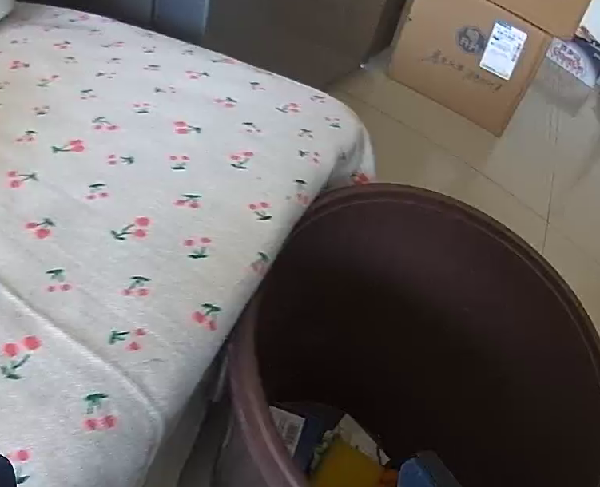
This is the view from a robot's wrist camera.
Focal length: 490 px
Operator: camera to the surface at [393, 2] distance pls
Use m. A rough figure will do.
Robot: 1.06 m.
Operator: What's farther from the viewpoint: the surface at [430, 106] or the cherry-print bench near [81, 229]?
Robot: The surface at [430, 106] is further.
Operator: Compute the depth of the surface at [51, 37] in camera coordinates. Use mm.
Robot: Maybe 336 mm.
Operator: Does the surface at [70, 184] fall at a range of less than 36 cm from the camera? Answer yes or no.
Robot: yes
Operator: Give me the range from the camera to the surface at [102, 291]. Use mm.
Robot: That's 178 mm.
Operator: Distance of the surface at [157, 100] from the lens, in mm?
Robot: The camera is 290 mm from the surface at [157, 100].
